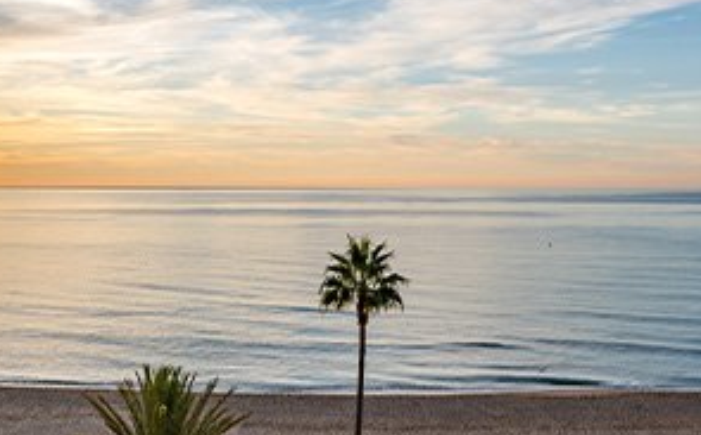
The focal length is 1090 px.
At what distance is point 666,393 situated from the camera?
63.1m

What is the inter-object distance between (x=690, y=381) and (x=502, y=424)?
79.6 feet

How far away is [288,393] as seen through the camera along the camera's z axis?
63445 mm

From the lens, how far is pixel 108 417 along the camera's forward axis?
2275cm

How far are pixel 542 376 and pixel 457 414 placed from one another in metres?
19.7

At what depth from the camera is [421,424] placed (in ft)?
171

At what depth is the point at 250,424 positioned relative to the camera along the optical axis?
51786 mm

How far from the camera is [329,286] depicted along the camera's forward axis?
3866 centimetres

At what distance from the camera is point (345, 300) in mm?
36458

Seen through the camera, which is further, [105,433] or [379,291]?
[105,433]

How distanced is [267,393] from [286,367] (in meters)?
13.1

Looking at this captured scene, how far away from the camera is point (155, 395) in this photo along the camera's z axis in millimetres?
22618

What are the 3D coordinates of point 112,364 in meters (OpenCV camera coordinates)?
(-17.25, 10.72, 78.06)

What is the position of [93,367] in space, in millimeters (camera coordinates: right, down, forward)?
(-18327, 10718, 76727)

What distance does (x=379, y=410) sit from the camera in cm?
5728

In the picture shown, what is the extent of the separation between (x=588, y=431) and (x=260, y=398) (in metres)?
18.2

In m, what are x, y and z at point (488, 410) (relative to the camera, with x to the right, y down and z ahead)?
(7.04, 9.94, 57.06)

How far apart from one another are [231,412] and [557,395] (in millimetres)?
18808

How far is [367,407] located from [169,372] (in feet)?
115
